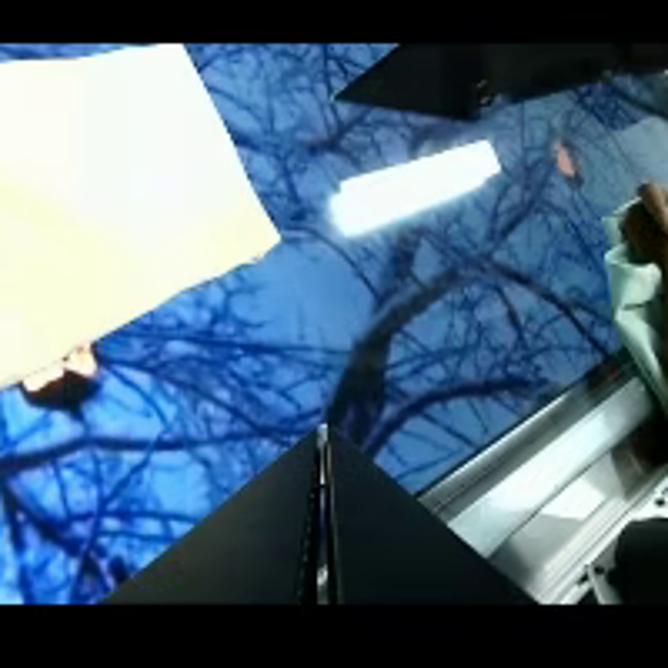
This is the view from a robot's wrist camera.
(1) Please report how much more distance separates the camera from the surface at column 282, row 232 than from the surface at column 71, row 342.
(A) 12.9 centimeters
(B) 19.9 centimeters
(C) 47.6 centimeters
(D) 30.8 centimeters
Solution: (A) 12.9 centimeters
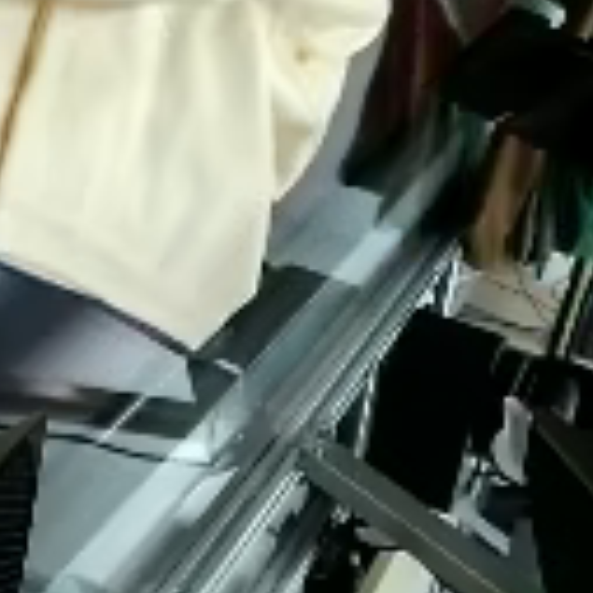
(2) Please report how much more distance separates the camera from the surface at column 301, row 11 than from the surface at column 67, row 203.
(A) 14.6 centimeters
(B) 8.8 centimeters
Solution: (B) 8.8 centimeters
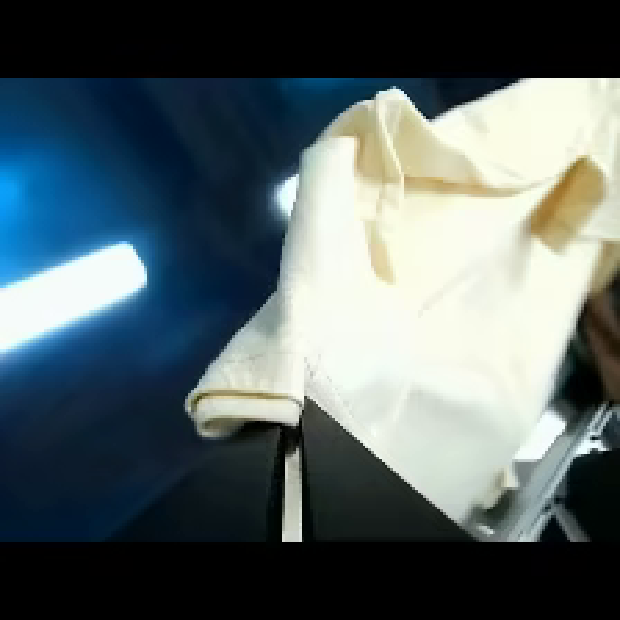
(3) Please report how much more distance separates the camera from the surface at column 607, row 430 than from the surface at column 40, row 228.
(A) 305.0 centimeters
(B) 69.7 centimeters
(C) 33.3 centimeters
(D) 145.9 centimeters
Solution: (C) 33.3 centimeters
